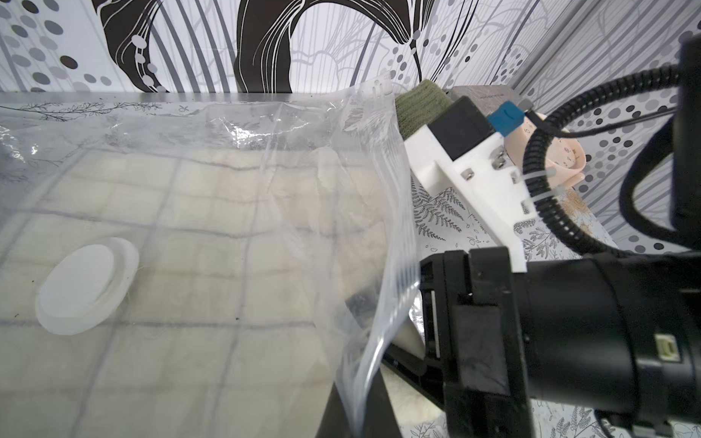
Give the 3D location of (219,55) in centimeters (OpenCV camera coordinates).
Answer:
(-16.0, -18.8, 31.6)

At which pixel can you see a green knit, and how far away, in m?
[419,103], 0.344 m

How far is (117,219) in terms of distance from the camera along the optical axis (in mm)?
220

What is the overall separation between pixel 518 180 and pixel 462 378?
9.8 cm

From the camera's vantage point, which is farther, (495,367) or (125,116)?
(125,116)

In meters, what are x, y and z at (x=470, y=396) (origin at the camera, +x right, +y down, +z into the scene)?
(0.042, 0.058, 0.089)

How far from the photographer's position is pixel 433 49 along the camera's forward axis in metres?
0.412

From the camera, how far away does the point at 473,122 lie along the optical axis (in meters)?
0.135

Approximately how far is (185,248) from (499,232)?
0.754 feet

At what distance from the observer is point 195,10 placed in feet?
0.901

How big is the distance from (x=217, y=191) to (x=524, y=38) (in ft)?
1.850

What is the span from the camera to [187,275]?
0.674ft

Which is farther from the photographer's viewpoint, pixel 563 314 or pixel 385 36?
pixel 385 36

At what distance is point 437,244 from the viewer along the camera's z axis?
0.302m

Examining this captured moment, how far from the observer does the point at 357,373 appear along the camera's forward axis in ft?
0.263

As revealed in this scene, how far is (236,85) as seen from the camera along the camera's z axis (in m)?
0.350

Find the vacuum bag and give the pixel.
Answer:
[301, 154]

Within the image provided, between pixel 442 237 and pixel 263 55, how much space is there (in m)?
0.315

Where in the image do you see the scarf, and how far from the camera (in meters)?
(222, 233), 0.229 meters

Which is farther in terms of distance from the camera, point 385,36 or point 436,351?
point 385,36
